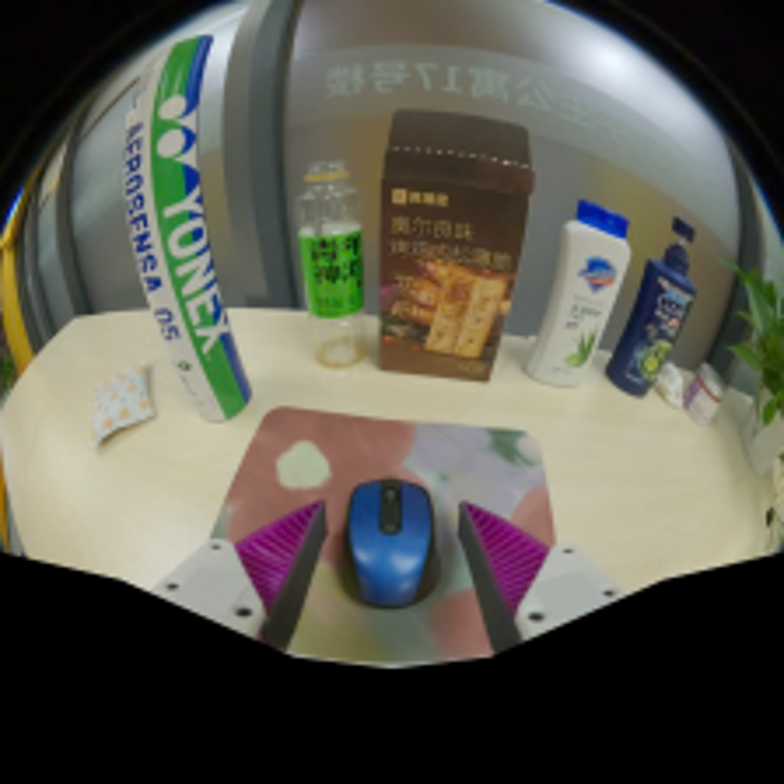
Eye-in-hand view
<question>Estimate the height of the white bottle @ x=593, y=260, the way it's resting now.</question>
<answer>The white bottle @ x=593, y=260 stands 19.4 cm high.</answer>
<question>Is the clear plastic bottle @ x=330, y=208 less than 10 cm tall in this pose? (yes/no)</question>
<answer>No.</answer>
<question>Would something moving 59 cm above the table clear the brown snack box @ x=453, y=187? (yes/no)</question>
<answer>Yes.</answer>
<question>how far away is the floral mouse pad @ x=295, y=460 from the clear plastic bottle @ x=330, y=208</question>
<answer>Taking depth into account, the clear plastic bottle @ x=330, y=208 and the floral mouse pad @ x=295, y=460 are 21.4 cm apart.</answer>
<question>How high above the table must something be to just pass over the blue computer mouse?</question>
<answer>Measured up from the table, the highest point of the blue computer mouse is at 4.1 cm.</answer>
